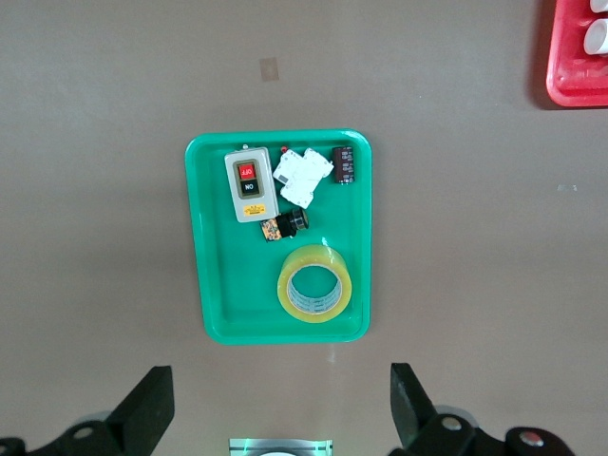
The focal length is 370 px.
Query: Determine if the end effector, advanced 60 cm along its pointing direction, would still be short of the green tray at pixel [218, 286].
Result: no
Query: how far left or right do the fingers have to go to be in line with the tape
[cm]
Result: 2.4 to the right
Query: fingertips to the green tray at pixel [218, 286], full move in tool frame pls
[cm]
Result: 13.2 to the left, then 6.2 down, then 42.4 forward
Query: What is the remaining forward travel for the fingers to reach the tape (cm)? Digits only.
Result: 42.8
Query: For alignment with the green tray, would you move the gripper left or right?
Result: left
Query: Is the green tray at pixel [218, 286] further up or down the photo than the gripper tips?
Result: up
